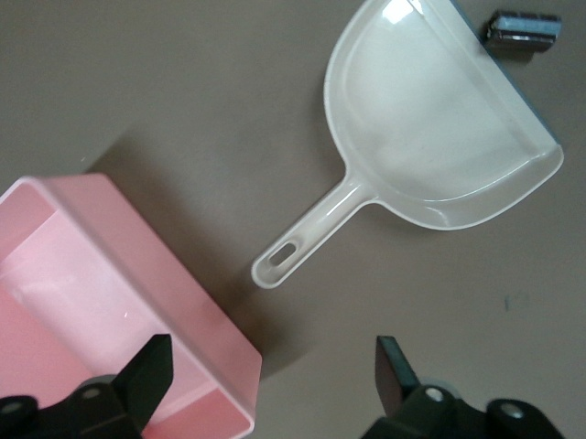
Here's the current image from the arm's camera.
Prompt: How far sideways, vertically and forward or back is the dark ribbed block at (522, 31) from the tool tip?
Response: Your fingertips get to the dark ribbed block at (522, 31) if you move the hand 0.203 meters to the right, 0.213 meters up and 0.154 meters forward.

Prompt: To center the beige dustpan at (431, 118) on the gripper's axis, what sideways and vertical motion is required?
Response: To center the beige dustpan at (431, 118) on the tool axis, the gripper moves 0.141 meters to the right and 0.147 meters up.

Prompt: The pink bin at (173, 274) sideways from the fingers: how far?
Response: To line the gripper up with the pink bin at (173, 274), it needs to move 0.124 meters to the left.

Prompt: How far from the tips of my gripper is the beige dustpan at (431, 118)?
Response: The separation between the fingertips and the beige dustpan at (431, 118) measures 0.279 meters.

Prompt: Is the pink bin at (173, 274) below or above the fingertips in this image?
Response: In the image, the pink bin at (173, 274) is above the fingertips.

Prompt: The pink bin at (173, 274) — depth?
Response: The pink bin at (173, 274) sits 0.388 meters from the camera.

